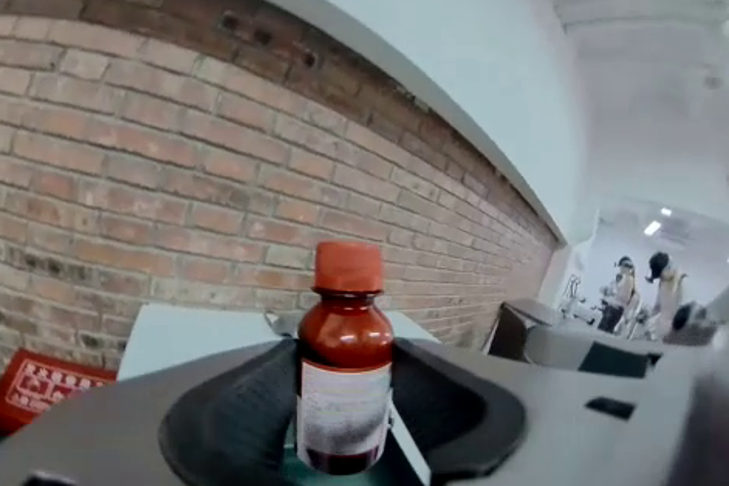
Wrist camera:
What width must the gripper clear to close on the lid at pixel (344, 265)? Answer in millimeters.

31mm

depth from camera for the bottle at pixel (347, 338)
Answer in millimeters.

100mm

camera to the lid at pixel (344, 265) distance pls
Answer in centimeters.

10.6cm

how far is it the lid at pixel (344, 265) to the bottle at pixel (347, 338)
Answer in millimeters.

33mm

